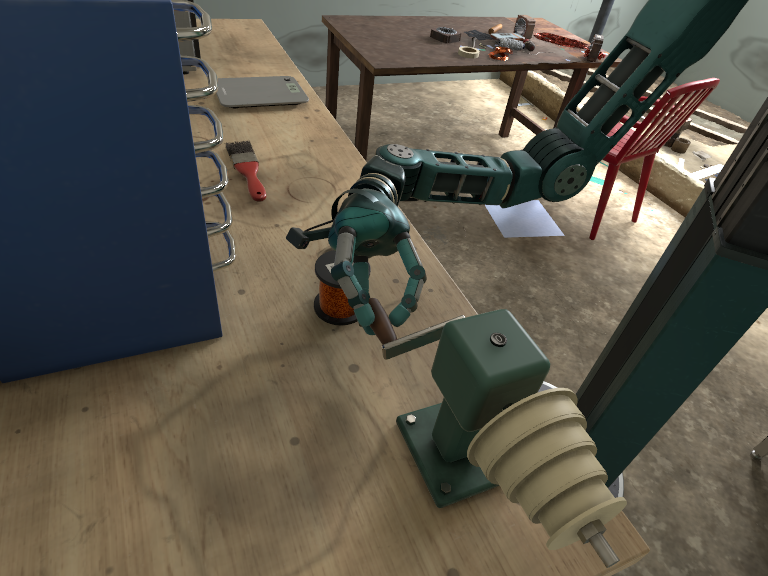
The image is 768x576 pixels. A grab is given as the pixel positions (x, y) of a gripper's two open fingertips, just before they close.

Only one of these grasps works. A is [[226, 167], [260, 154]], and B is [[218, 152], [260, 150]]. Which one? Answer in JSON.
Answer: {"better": "A", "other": "off_balance"}

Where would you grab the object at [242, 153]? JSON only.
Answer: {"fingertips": [[231, 173], [264, 170]]}

